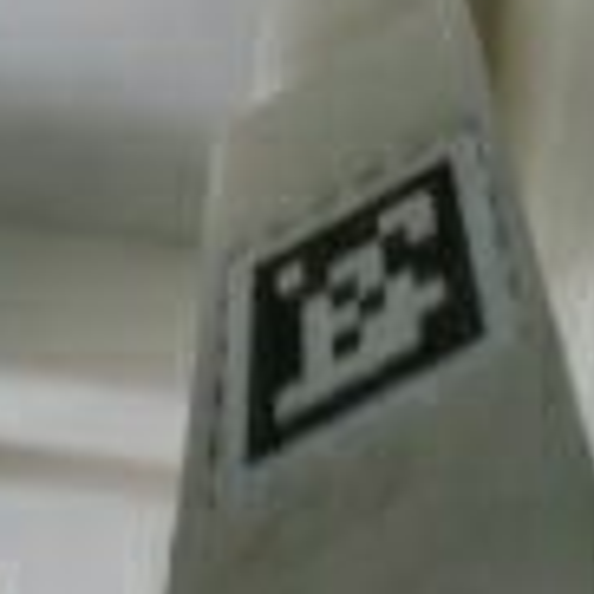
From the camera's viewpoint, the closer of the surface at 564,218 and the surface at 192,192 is the surface at 564,218.
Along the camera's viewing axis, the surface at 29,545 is 14.7 cm out.
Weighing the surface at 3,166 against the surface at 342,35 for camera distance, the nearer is the surface at 342,35.
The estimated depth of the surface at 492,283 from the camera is 8.4 cm.
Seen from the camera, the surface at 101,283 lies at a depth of 15.2 cm.
